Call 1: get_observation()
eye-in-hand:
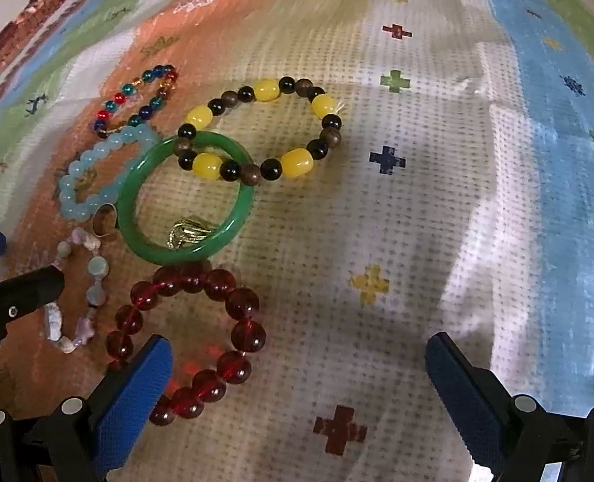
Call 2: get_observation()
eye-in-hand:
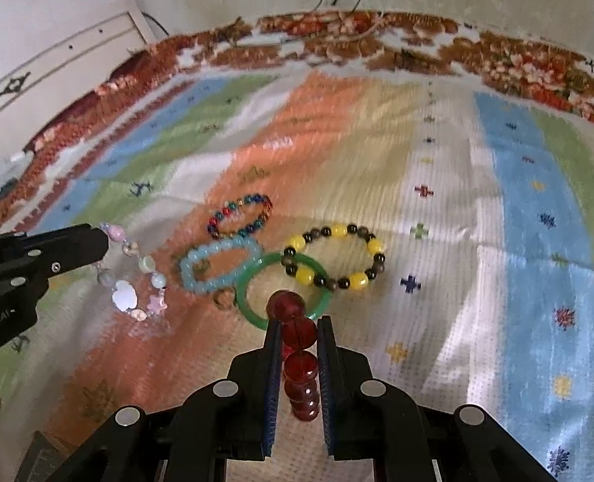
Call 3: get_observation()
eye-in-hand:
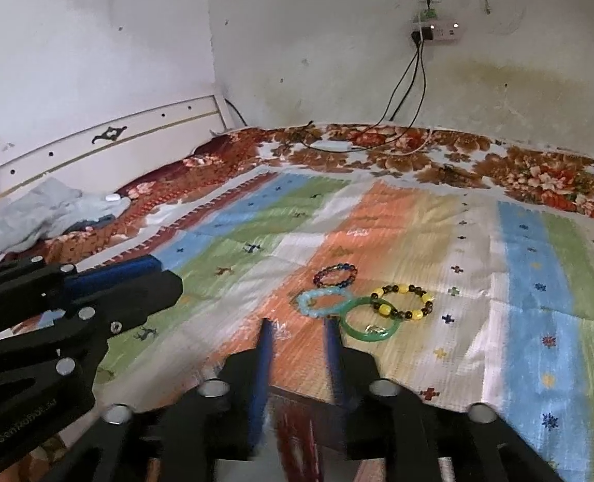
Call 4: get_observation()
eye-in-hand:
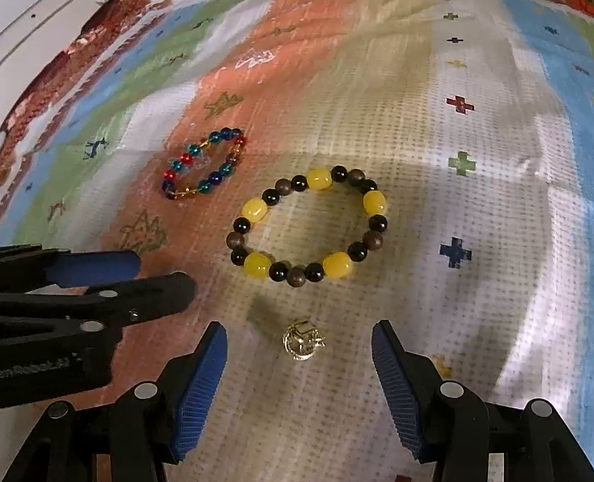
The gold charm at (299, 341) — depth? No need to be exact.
Close to 141 mm.

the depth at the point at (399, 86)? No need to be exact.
Roughly 206 mm.

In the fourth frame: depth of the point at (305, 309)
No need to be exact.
149 mm, roughly.

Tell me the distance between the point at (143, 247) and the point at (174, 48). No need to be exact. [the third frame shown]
Looks like 1003 mm.

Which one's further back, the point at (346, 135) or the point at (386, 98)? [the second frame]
Farther: the point at (386, 98)

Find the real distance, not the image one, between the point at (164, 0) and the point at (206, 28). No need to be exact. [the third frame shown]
They're about 273 mm apart.

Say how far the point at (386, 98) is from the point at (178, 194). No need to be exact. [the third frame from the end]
Roughly 353 mm.

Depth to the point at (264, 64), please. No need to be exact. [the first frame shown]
176 mm or so.

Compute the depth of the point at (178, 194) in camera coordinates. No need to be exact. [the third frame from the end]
About 355 mm.

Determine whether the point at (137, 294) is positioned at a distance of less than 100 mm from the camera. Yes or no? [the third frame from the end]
no

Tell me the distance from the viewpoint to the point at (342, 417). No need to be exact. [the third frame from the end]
Approximately 69 mm.

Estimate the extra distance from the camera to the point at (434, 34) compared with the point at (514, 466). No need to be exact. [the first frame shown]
By about 129 mm.

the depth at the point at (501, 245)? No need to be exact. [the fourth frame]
I'd estimate 134 mm.

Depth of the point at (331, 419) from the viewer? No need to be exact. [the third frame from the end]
That's 68 mm.

